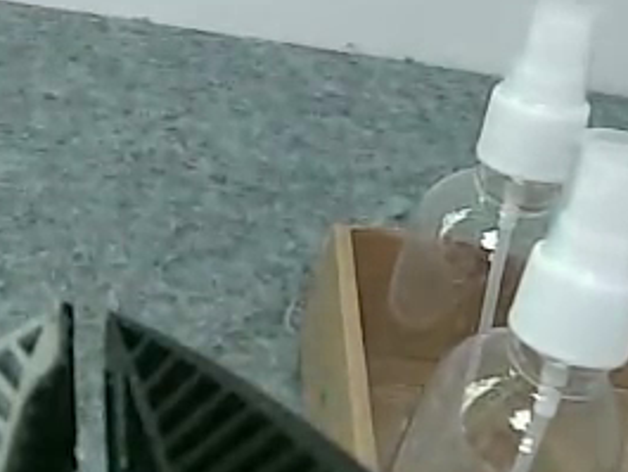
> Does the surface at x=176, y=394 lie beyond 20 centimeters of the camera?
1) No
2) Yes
1)
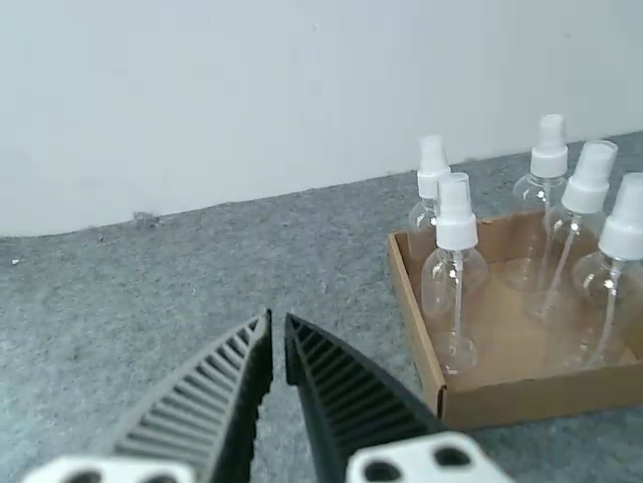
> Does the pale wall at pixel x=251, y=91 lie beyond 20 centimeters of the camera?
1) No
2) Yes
2)
